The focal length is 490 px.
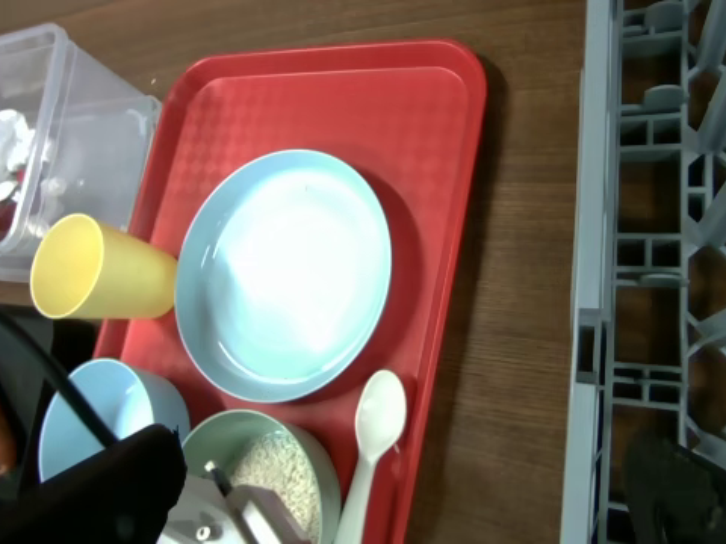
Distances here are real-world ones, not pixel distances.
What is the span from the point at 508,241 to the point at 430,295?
0.06 meters

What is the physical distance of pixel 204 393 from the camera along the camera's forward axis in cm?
38.7

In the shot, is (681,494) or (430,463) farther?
(430,463)

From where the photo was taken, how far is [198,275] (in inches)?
15.78

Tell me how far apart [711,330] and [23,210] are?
437 millimetres

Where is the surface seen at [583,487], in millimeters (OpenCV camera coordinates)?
(81, 79, 173)

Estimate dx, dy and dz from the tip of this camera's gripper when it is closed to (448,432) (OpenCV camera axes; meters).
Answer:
(0.046, 0.065, 0.205)

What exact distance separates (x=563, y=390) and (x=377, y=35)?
0.986ft

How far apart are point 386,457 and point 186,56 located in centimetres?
41.6

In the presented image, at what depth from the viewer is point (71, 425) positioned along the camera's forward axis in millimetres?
403

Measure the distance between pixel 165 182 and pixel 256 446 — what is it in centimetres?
25.2

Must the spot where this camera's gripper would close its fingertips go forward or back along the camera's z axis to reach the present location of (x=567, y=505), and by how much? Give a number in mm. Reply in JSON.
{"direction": "forward", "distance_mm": 80}

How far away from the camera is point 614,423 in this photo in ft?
0.85

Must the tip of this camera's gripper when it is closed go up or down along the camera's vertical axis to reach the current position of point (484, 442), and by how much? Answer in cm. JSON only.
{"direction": "down", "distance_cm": 6.7}

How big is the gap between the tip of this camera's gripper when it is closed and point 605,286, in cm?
14.4

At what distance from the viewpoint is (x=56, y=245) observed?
1.248 feet

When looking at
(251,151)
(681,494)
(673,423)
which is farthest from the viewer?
(251,151)

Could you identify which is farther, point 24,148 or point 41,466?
point 24,148

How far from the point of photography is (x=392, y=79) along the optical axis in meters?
0.37

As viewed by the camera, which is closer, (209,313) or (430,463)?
(430,463)

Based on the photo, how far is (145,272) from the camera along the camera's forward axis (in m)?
0.38

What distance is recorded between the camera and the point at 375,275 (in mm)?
338

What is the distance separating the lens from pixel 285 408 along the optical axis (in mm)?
352

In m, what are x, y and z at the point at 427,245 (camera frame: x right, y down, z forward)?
(0.044, -0.018, 0.329)

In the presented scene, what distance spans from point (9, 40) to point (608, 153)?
47.4 cm

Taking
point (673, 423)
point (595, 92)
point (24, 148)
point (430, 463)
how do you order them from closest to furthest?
point (595, 92)
point (673, 423)
point (430, 463)
point (24, 148)

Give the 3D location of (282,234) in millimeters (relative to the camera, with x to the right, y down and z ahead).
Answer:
(-61, -28, 384)
